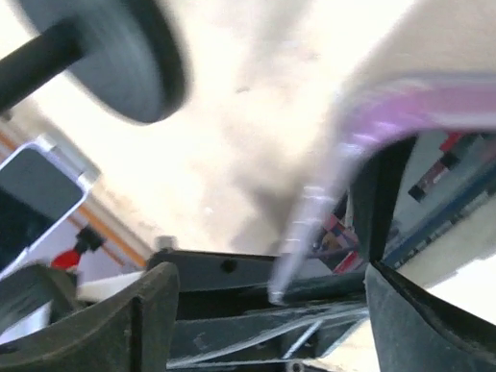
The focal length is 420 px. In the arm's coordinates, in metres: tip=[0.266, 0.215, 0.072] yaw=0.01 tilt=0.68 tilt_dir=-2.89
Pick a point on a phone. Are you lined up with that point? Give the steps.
Phone: at (33, 191)
Going straight down, the gripper lands at: (361, 165)
Gap right in the image ≈ -0.298 m
Gap up in the image ≈ -0.202 m
Image right, in the arm's axes = (cos(yaw), sin(yaw)) = (cos(0.01), sin(0.01)) = (1.000, 0.010)
Image up, in the arm's axes = (-sin(yaw), cos(yaw)) = (-0.010, 1.000)
Move = gap right × image right + gap up × image up = -0.298 × (1.000, 0.010) + (-0.202) × (-0.010, 1.000) = (-0.296, -0.205) m
Target = tip + move = (0.266, 0.215) + (-0.296, -0.205) = (-0.030, 0.010) m
Length of the move = √((-0.296)² + (-0.205)²) = 0.360 m
Lined up (within 0.02 m)? 0.360 ≥ 0.02, so no
